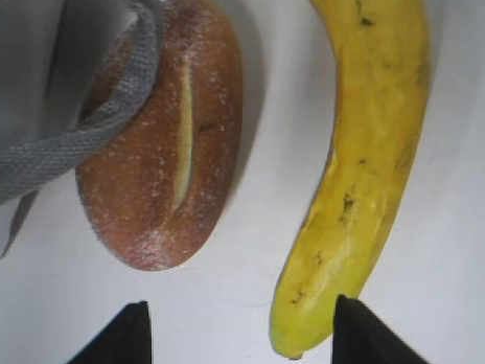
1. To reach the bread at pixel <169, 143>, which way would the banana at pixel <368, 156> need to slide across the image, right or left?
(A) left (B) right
A
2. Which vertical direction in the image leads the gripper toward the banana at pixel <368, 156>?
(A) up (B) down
A
